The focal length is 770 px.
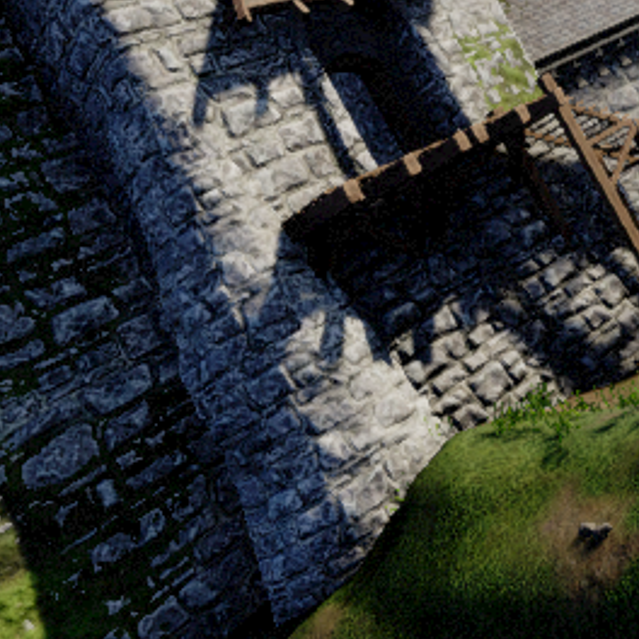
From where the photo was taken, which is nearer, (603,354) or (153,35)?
(153,35)

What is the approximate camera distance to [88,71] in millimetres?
14263

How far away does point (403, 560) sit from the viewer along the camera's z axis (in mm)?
11996

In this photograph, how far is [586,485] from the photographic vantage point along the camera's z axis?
10.2 m

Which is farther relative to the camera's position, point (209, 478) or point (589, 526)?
point (209, 478)

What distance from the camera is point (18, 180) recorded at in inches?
601

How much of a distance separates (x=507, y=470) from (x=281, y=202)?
19.8 feet

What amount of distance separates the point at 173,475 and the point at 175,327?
2.67m

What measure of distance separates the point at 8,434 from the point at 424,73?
10.4 metres

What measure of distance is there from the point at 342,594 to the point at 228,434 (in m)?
3.15

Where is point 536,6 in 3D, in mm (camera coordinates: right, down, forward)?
(6353, -9300, 21113)

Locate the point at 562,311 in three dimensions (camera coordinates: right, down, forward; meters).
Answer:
(5.20, -0.19, 16.03)

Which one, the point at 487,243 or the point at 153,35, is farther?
the point at 487,243

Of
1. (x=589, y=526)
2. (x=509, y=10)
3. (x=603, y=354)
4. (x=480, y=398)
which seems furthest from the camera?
(x=509, y=10)

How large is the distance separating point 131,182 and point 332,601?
7.59 m

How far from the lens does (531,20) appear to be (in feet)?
68.9

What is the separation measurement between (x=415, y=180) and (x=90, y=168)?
6.21m

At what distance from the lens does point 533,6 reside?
21.1 m

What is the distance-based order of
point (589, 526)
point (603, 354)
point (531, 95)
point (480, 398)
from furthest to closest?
point (531, 95) → point (603, 354) → point (480, 398) → point (589, 526)

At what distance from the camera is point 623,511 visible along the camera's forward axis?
9.14m

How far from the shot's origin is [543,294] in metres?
16.1

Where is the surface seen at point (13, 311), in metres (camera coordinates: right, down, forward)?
(-4.99, -0.33, 14.80)

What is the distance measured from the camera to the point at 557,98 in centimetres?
1483
